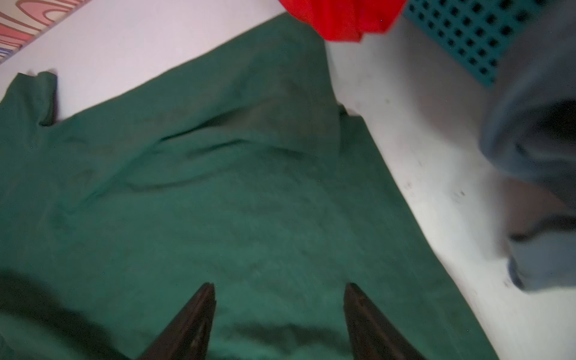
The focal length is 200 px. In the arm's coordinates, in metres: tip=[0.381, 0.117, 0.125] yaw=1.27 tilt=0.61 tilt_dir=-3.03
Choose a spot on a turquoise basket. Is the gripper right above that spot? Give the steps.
Turquoise basket: pixel (475, 28)
Spot straight below the gripper: (305, 243)
Offset right in the picture ~ 0.123 m
Offset up in the picture ~ 0.147 m
Picture right, in the arm's axes = (cos(yaw), sin(yaw)) = (cos(1.27), sin(1.27)) = (0.296, 0.955)
Picture up, in the arm's axes = (-sin(yaw), cos(yaw)) = (-0.955, 0.296)
Move = offset right * picture right + offset up * picture up = 0.123 * (0.296, 0.955) + 0.147 * (-0.955, 0.296) = (-0.104, 0.161) m
New position = tip + move = (0.381, 0.117) + (-0.104, 0.161) = (0.277, 0.278) m
Length of the move = sqrt((-0.104)**2 + 0.161**2) = 0.192 m
Lined up (within 0.02 m)? 0.192 >= 0.02, so no
